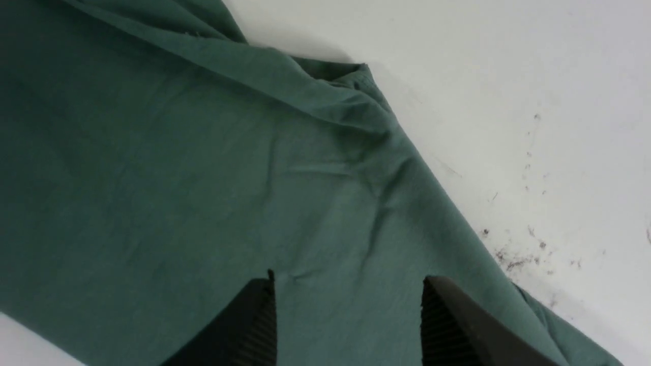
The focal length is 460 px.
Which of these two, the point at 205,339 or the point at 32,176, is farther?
the point at 32,176

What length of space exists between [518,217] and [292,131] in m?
0.14

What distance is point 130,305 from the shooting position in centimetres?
24.6

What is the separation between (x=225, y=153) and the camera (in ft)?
0.81

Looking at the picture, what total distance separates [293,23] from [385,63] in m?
0.06

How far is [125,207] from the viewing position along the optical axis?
0.805 ft

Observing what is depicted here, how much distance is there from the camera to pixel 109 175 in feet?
0.80

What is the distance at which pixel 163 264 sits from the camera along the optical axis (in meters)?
0.25

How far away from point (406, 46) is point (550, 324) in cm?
17.9

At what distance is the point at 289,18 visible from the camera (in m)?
0.26

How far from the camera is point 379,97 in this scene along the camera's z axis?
26.1 centimetres

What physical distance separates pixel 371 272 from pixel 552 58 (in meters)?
0.17

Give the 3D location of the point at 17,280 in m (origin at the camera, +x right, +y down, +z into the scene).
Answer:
(-0.165, 0.046, 0.239)

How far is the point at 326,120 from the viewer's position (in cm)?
25.5

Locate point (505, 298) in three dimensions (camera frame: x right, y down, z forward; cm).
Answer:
(9.4, 5.9, 25.7)

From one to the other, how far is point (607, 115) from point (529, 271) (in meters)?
0.10

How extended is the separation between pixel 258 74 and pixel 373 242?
112mm

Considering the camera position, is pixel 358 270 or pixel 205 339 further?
pixel 358 270

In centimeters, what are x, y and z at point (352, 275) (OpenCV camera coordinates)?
(1.0, 4.7, 25.6)

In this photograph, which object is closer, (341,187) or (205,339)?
(205,339)

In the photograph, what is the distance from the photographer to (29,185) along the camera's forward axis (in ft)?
0.79
